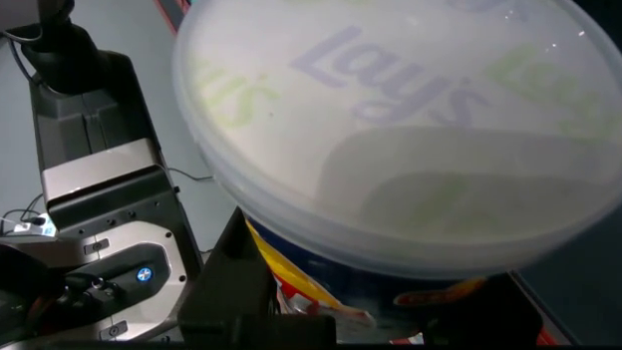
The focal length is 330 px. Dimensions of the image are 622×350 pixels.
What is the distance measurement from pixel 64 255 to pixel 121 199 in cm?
8.8

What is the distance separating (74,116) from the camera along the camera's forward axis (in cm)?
47.2

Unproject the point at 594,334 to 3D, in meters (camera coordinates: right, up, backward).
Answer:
(0.173, -0.097, -0.199)

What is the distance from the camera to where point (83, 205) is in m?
0.422

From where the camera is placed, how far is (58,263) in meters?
0.374

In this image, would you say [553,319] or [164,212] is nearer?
[553,319]

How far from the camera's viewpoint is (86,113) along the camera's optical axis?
0.477 meters

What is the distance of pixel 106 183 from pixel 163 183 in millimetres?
70

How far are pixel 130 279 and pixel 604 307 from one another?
45.1 cm

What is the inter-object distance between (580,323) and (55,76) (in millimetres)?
619

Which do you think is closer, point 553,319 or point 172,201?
point 553,319

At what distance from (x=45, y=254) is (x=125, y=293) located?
9.6cm

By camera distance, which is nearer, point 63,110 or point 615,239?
point 615,239

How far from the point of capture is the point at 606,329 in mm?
200

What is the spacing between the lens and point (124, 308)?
37.9 cm

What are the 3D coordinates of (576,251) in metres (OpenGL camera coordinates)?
(0.184, -0.053, -0.225)

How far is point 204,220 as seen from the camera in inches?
50.62

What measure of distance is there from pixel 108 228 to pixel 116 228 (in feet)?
0.039

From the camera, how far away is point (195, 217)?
1298 millimetres

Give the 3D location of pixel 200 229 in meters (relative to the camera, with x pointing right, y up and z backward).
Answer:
(-0.422, -0.212, -1.271)

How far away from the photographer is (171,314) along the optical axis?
0.371 meters
